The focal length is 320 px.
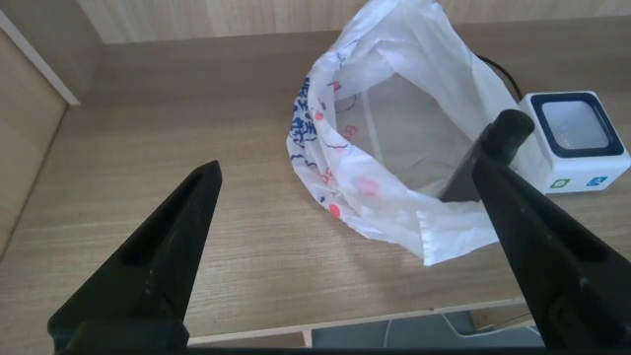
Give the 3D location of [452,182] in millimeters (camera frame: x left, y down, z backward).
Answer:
(-150, -5, -362)

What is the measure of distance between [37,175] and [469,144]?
549mm

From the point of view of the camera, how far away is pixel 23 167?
37.6 cm

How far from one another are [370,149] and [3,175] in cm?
42.2

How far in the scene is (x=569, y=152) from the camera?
0.361m

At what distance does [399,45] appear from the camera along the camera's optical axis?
0.451 meters

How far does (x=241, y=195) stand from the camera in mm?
385

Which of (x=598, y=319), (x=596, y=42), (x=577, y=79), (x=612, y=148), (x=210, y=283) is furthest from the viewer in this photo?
(x=596, y=42)

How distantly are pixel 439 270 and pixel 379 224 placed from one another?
0.103 meters

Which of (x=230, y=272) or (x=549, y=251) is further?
(x=230, y=272)

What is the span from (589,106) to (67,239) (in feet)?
2.058

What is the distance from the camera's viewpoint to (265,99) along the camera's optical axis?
47.0 centimetres

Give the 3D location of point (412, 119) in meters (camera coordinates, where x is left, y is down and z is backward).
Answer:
(-0.132, -0.094, -0.451)

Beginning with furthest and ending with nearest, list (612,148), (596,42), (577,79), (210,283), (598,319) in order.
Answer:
(596,42)
(577,79)
(612,148)
(210,283)
(598,319)

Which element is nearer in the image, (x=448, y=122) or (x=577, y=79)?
(x=448, y=122)

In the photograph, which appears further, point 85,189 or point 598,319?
point 85,189

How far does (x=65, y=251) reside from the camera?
345 millimetres

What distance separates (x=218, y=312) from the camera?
317mm

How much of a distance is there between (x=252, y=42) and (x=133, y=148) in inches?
10.28

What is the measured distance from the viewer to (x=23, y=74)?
0.384 meters

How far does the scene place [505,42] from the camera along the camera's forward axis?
0.566 metres

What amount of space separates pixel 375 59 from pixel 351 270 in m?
0.302

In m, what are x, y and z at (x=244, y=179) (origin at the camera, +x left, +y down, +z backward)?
(0.090, -0.009, -0.396)
